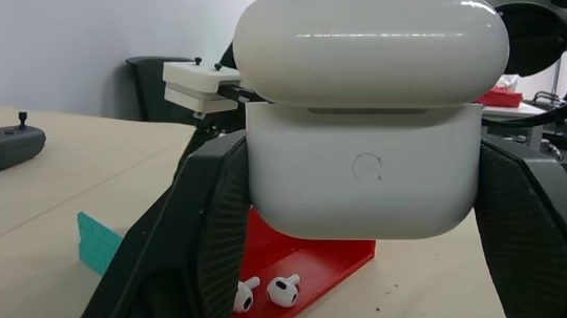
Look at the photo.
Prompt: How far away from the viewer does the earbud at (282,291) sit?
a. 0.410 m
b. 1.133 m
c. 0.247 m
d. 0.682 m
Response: c. 0.247 m

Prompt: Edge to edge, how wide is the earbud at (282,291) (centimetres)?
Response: 1.8 cm

